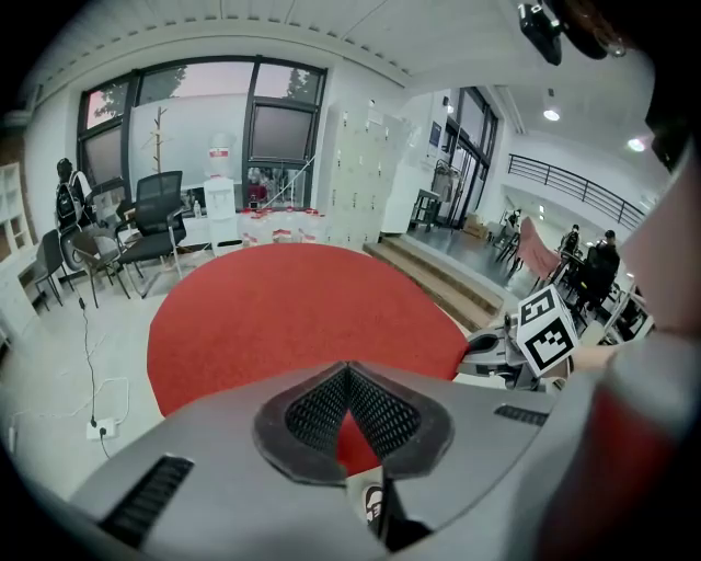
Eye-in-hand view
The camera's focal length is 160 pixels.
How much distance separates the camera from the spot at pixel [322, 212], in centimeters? 187.4
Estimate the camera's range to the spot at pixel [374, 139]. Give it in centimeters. 153.1
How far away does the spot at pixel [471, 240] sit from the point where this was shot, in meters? 3.345
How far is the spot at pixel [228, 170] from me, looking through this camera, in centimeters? 125.4
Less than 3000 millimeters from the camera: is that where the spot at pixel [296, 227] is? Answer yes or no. yes
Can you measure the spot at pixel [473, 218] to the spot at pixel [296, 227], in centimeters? 516.1
